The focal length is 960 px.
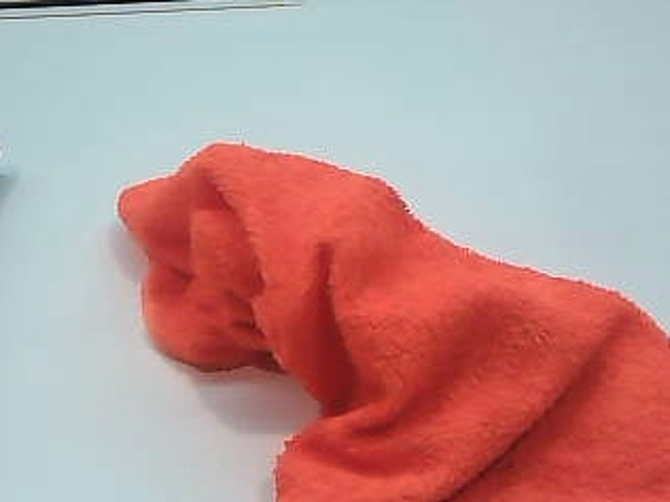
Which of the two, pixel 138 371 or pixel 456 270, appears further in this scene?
pixel 138 371

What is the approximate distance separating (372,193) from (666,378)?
10.4 cm

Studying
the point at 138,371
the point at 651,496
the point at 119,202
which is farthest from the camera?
the point at 119,202

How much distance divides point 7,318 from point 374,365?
15.7 centimetres

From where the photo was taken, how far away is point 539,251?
382 millimetres

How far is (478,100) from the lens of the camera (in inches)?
19.57

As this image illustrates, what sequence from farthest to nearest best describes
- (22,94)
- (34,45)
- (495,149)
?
(34,45), (22,94), (495,149)

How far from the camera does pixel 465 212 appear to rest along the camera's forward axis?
407mm

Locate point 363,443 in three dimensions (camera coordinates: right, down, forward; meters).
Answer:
(0.008, 0.055, 0.272)

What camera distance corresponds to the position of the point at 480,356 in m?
0.281

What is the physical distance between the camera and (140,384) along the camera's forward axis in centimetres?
32.3

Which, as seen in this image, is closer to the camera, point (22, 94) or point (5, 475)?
point (5, 475)

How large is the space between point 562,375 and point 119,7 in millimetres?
456

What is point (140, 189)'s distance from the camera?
0.379 metres

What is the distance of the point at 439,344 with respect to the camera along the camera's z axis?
275 mm

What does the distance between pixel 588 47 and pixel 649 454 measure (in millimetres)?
322

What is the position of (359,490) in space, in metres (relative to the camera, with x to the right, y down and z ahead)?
(0.007, 0.066, 0.265)

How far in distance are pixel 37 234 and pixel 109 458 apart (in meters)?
0.145

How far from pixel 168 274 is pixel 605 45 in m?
0.310

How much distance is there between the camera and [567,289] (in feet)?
0.987

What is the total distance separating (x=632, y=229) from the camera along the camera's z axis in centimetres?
39.1

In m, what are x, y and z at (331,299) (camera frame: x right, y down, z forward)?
(-0.001, 0.014, 0.279)

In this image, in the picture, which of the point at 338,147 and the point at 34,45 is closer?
the point at 338,147
